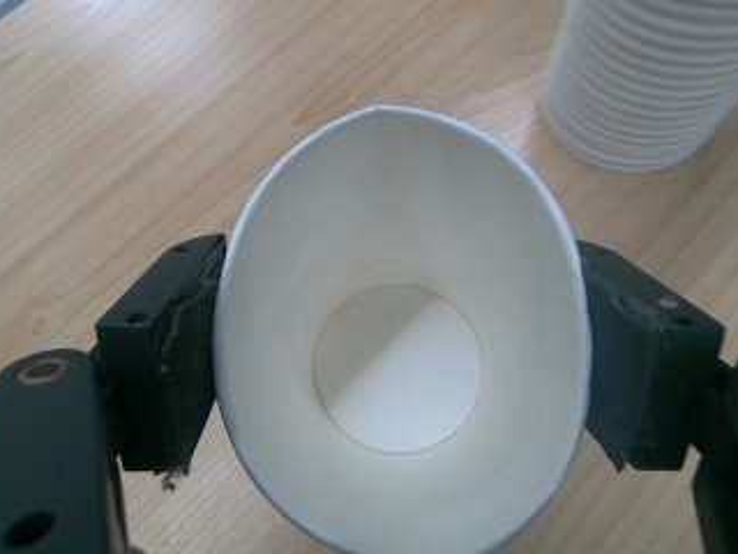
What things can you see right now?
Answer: I can see a white paper cup, a ridged white object that looks like a stack of cups, dark gripper fingers and a wood-grain surface.
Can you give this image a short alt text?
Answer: A robot gripper holds an empty white paper cup above a light wooden surface.
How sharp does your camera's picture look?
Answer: Slightly soft and low resolution
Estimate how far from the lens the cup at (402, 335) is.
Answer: 15.0 centimeters
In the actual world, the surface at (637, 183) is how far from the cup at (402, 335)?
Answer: 13.4 centimeters
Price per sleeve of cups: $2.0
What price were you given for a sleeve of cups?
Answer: The price given is $2.0 per sleeve.
